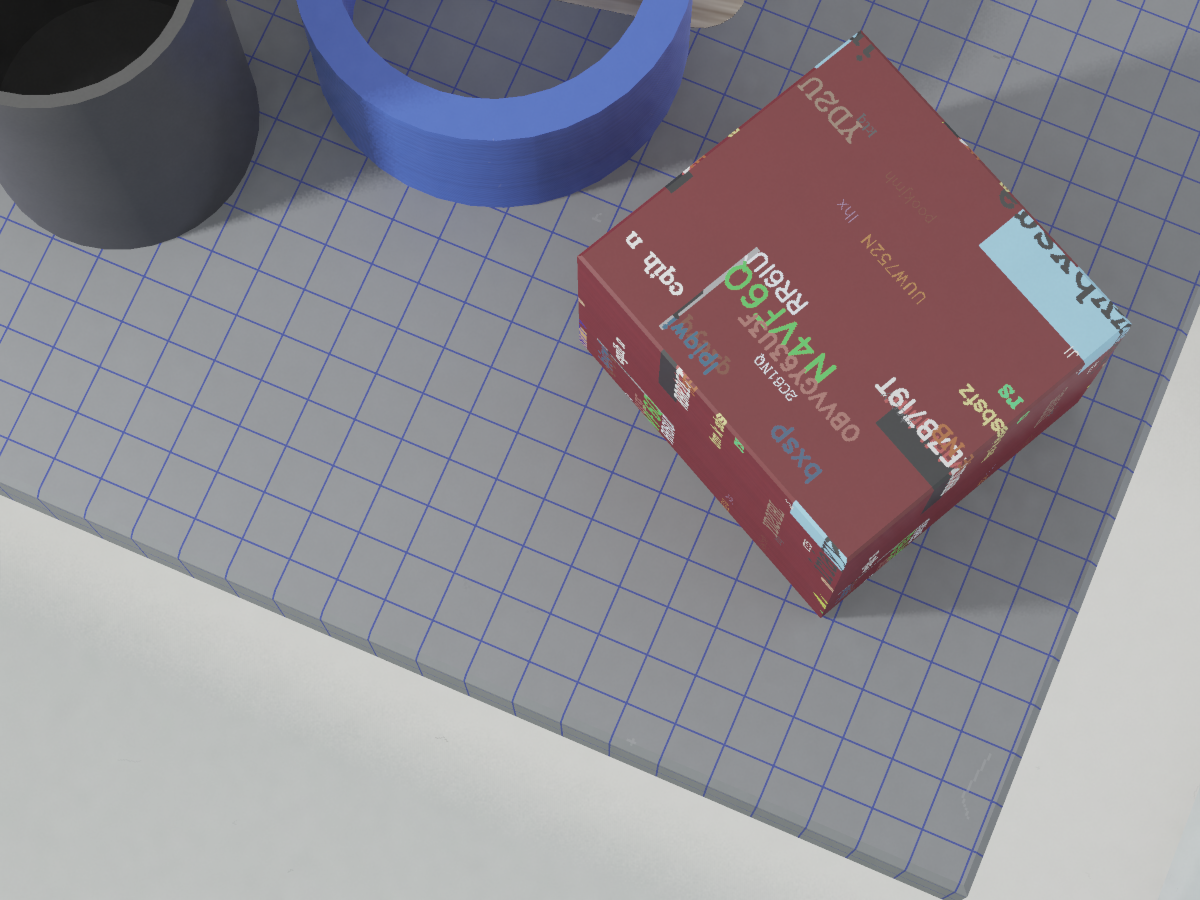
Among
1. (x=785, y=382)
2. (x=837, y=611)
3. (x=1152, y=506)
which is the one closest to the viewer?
(x=785, y=382)

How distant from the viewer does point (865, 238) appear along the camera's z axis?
0.581 m

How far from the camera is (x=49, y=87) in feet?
2.162

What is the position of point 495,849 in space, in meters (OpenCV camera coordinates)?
(-0.054, 0.205, 1.341)

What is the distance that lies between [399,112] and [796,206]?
9.8cm

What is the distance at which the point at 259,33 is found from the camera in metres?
0.667

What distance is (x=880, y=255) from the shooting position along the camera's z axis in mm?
580

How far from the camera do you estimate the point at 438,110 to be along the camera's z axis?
0.610 meters

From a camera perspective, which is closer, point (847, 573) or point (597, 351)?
point (847, 573)

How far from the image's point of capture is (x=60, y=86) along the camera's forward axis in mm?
659

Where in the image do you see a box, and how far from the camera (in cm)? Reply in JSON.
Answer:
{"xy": [842, 321], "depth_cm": 57.6}

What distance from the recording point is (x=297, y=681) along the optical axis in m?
1.362

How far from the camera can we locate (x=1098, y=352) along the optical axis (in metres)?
0.575

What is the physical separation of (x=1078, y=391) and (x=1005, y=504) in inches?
1.41

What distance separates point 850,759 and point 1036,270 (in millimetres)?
127

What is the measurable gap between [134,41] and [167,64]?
9.9cm

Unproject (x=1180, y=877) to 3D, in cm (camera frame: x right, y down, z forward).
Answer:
(28.8, 21.2, 129.8)

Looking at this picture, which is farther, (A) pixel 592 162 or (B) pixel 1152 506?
(B) pixel 1152 506
